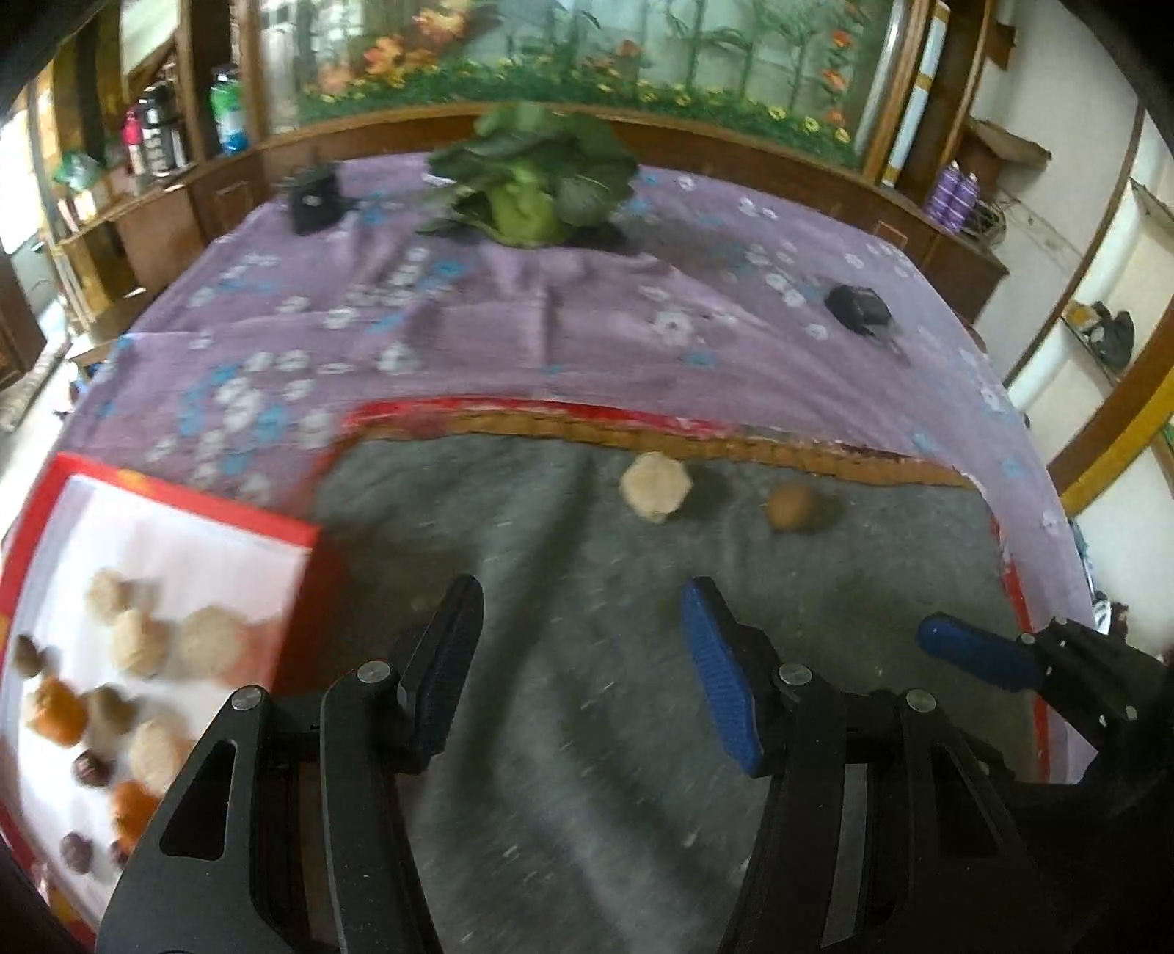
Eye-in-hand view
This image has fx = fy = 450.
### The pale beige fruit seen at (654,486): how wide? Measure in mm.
26

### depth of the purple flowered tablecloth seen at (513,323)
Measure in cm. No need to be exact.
26

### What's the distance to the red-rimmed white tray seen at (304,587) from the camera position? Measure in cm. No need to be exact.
13

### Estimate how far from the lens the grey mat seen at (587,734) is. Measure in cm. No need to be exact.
13

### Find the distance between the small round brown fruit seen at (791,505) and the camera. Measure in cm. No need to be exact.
17

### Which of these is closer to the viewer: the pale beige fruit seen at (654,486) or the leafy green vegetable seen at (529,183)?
pale beige fruit

